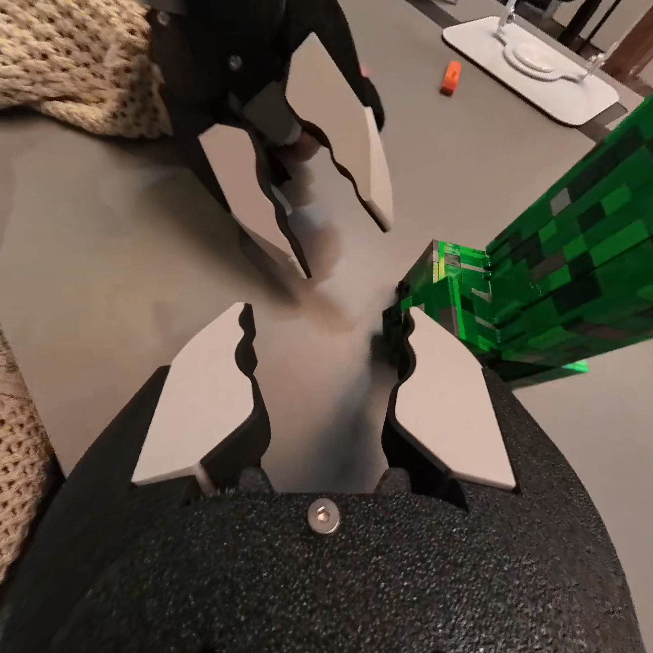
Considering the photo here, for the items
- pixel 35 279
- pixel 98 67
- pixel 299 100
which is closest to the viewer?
pixel 299 100

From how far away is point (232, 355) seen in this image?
0.092 m

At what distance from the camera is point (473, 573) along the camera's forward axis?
0.043 m

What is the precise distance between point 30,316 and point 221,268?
0.105 meters

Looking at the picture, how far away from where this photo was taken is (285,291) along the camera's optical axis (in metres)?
0.184

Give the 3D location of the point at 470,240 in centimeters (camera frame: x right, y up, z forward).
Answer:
(12.1, 7.2, 23.0)

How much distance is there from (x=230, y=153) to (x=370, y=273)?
0.113 meters

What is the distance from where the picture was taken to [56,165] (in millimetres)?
196

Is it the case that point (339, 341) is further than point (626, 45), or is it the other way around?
point (626, 45)

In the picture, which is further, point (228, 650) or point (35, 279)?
point (35, 279)

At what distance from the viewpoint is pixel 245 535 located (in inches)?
1.84

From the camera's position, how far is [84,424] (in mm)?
137

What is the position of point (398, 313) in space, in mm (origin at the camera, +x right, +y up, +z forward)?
(45, 8, 169)

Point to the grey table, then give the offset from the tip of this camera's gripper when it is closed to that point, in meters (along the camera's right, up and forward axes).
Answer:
[88,247], offset (-0.152, 0.041, 0.032)

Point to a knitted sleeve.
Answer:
(70, 70)

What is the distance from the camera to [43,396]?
0.139 meters

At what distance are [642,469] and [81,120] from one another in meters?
0.453

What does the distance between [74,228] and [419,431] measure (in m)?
0.236

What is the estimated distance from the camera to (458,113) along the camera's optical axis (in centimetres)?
30.7
